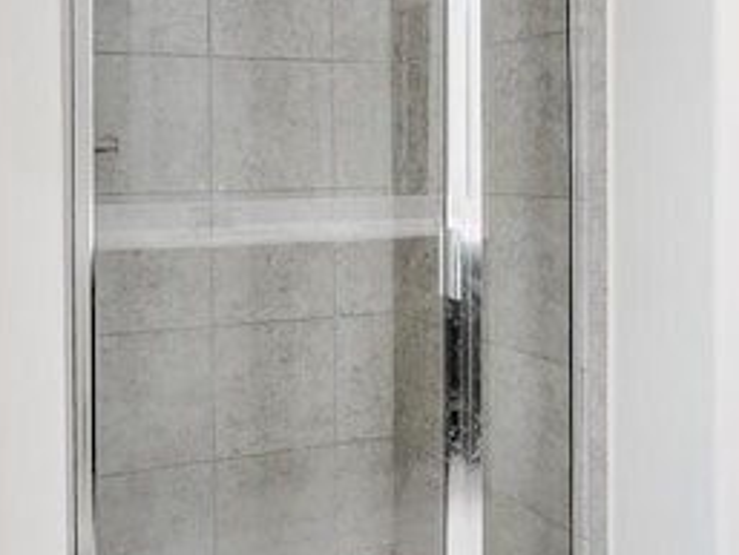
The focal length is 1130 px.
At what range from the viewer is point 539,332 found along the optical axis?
2.20 m

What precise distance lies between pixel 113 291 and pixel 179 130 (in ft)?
0.95

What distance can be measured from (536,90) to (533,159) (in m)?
0.13

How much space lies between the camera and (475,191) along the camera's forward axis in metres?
2.13

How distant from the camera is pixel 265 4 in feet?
6.57

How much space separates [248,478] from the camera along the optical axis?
2101mm

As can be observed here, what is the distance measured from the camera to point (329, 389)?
85.0 inches

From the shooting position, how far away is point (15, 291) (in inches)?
62.1

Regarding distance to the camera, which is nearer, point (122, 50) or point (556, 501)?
point (122, 50)

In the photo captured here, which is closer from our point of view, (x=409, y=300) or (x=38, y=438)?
(x=38, y=438)

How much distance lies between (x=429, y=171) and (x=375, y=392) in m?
0.43

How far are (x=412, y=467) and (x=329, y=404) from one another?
20 centimetres

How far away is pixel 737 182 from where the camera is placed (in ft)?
6.05

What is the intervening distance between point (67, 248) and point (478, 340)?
0.79m

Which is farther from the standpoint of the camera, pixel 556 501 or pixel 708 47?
pixel 556 501

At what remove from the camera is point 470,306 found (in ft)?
7.06

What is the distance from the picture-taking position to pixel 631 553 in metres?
2.08

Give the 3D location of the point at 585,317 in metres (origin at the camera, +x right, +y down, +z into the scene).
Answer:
(0.42, 0.08, 2.18)

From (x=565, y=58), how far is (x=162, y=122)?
0.79 metres

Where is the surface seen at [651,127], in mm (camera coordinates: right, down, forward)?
(504, -267, 1976)

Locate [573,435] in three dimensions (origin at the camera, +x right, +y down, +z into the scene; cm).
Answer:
(40, 31, 220)
